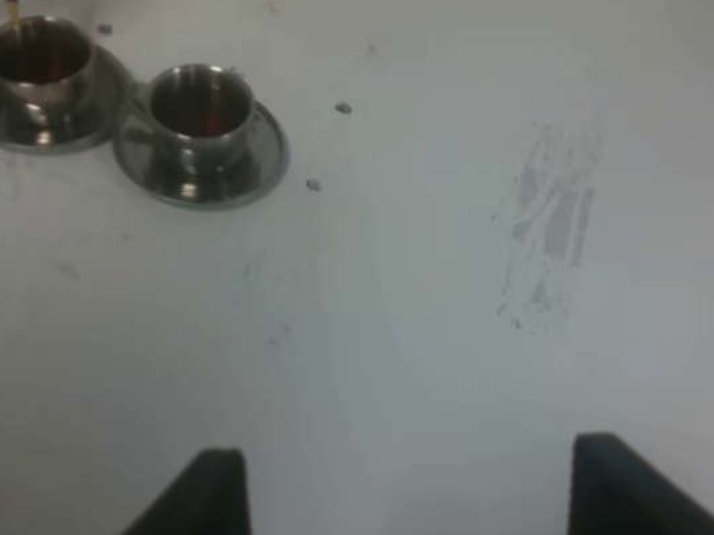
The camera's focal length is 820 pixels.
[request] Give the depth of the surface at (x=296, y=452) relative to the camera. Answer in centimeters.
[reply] 37.4 cm
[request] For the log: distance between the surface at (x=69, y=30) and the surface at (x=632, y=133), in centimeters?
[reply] 35.3 cm
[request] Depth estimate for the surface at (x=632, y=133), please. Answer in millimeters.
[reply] 543 mm
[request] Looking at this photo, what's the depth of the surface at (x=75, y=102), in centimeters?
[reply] 45.3 cm
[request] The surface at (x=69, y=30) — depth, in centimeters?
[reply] 45.8 cm
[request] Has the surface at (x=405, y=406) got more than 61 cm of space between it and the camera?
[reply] no
